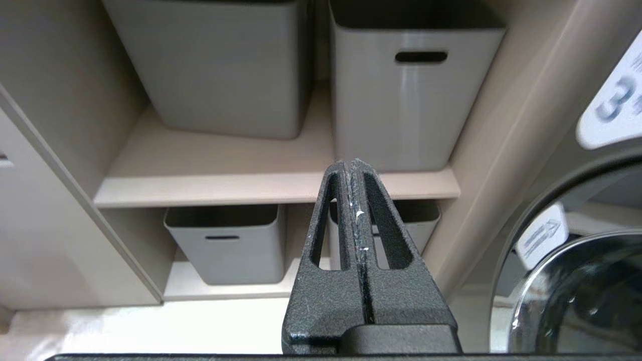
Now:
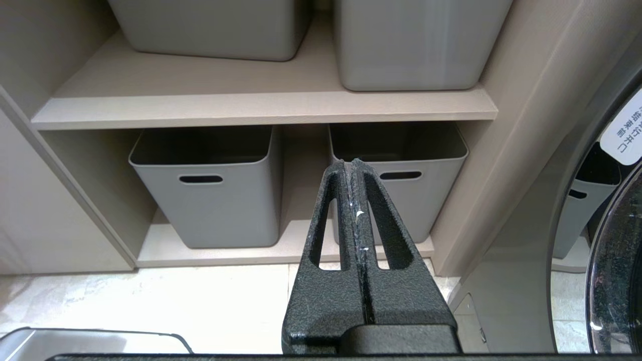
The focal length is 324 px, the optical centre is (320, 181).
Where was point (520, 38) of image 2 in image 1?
[474, 143]
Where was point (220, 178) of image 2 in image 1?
[238, 237]
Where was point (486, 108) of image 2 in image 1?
[451, 188]
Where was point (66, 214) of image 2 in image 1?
[111, 265]
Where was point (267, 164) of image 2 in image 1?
[275, 226]
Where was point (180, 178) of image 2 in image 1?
[206, 237]
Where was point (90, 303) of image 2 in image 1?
[124, 332]
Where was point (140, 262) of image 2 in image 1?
[166, 297]
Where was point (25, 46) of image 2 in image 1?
[90, 144]
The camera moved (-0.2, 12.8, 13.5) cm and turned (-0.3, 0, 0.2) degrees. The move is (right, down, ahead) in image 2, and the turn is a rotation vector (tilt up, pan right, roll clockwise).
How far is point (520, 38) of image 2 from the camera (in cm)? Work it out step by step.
In image 1: (474, 143)
Lens distortion: small
Without the rotation = (474, 143) rotated by (0.3, 0, -0.2) degrees = (474, 141)
Parallax in y = 141 - 38 = 103 px
Pixels from centre = 141 - 181 = -40 px
Depth = (focal length × move down - pixels from centre × move ahead) / parallax = (324 × 12.8 - (-40) × 13.5) / 103 = (4147.2 - (-540)) / 103 = 4687.2 / 103 = 45.5 cm
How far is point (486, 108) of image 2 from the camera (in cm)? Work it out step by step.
In image 1: (451, 188)
Lens distortion: small
Without the rotation = (451, 188) rotated by (0.3, 0, -0.2) degrees = (451, 186)
Parallax in y = 186 - 108 = 78 px
Pixels from centre = 186 - 181 = 5 px
Depth = (focal length × move down - pixels from centre × move ahead) / parallax = (324 × 12.8 - 5 × 13.5) / 78 = (4147.2 - 67.5) / 78 = 4079.7 / 78 = 52.3 cm
